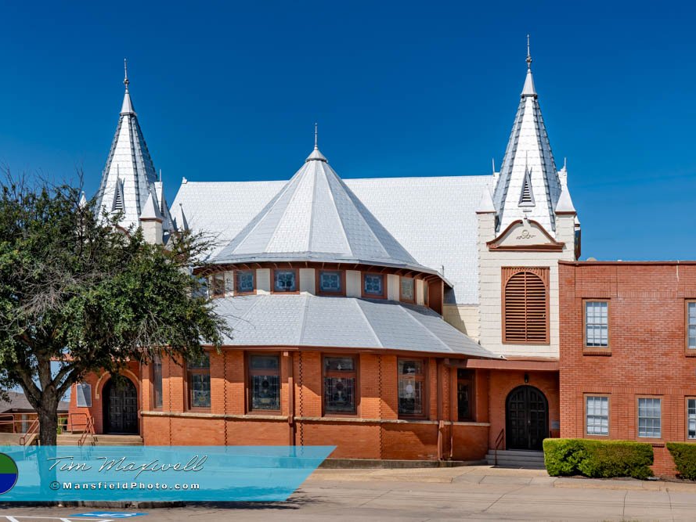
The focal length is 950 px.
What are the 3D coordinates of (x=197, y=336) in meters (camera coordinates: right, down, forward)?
(-3.79, 1.89, 23.81)

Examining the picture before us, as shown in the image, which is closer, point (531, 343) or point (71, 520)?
point (71, 520)

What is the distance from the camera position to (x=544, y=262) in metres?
38.0

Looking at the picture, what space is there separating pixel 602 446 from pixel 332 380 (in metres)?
9.04

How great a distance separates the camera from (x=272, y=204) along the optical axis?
38662 millimetres

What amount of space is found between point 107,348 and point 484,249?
1938 cm

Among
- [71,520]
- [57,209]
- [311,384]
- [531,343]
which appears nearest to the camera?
[71,520]

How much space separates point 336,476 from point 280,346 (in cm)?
476

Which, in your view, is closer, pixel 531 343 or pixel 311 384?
pixel 311 384

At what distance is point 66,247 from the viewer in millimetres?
22692

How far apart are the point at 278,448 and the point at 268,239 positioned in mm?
8278

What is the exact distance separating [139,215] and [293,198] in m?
9.25

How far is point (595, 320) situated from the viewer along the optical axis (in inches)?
1231

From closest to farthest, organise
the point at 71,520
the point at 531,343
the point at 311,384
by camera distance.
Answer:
the point at 71,520 → the point at 311,384 → the point at 531,343

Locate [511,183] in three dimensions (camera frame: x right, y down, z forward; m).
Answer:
(7.04, -3.33, 40.75)

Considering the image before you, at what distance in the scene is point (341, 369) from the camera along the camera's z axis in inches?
1270

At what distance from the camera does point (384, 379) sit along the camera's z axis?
1266 inches

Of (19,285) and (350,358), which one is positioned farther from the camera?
(350,358)

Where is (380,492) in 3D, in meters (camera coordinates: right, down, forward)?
(0.87, 6.16, 25.15)

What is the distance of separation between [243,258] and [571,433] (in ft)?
43.2

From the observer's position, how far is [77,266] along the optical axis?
73.0 ft

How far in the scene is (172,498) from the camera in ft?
72.1

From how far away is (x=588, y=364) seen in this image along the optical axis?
102 ft
